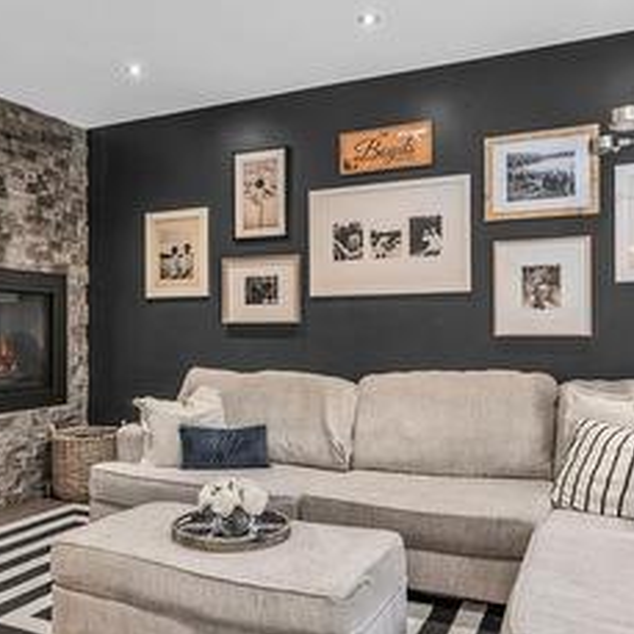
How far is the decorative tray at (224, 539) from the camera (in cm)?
217.4
